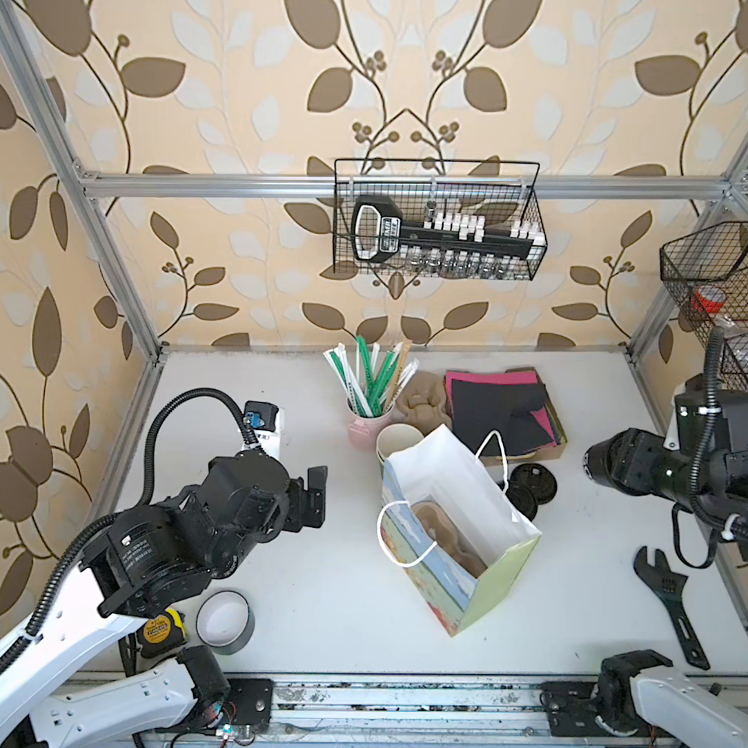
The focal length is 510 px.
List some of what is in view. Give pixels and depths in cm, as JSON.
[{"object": "brown pulp cup carrier", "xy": [441, 527], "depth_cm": 90.5}, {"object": "green white paper bag", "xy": [462, 537], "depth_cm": 87.6}, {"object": "black tool in basket", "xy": [378, 231], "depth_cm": 85.7}, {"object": "black adjustable wrench", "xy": [669, 585], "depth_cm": 85.8}, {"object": "red capped plastic bottle", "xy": [708, 298], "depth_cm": 88.9}, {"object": "cup of wrapped straws", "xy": [370, 379], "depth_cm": 99.1}]
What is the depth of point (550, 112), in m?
0.847
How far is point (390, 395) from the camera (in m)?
0.988
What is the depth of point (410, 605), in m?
0.856
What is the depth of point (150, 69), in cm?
80.9
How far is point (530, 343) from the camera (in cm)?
125.6
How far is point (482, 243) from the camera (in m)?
0.838
